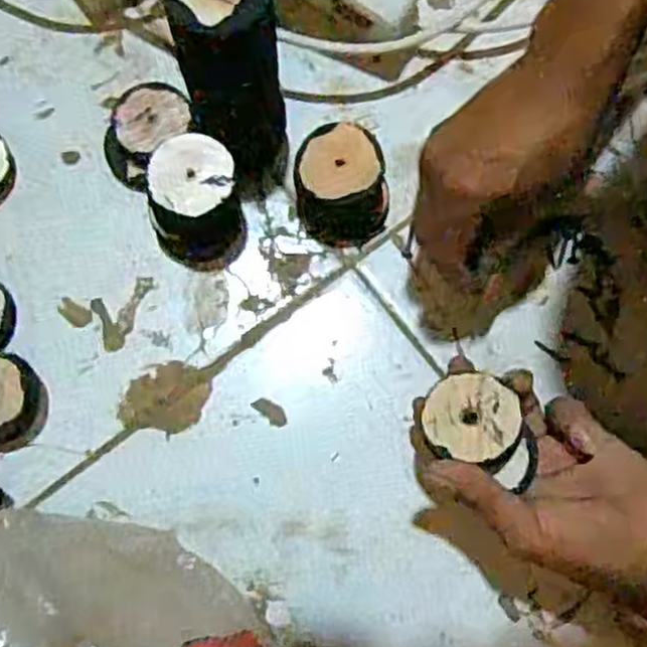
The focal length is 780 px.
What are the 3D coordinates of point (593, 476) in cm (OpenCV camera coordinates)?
(13.6, 7.7, 39.0)

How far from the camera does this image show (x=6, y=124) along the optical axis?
1.641 ft

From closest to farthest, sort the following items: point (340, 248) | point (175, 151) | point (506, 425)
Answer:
point (506, 425), point (175, 151), point (340, 248)

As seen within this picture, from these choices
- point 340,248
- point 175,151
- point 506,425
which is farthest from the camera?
point 340,248

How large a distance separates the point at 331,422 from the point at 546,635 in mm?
173

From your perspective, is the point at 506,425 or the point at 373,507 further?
the point at 373,507

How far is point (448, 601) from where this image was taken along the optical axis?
445mm

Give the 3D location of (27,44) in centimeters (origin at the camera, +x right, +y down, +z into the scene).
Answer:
(-19.2, -18.1, 51.5)

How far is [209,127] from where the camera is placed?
0.491 meters

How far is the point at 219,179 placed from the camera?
43.3 cm

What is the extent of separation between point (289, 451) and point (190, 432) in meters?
0.059

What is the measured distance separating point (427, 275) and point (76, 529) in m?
0.254

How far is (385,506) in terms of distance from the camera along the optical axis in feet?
1.498

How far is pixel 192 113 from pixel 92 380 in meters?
0.175

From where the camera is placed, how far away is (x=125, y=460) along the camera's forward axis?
45.6cm

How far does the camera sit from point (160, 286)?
0.482m

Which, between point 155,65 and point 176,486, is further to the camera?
point 155,65

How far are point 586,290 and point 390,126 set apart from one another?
0.529 ft

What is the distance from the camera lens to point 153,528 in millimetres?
444

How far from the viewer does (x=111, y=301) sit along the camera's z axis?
47.9 centimetres

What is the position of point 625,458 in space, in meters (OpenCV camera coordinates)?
(0.153, 0.068, 0.393)

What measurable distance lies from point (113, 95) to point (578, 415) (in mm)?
346

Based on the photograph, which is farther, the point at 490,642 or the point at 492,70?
the point at 492,70
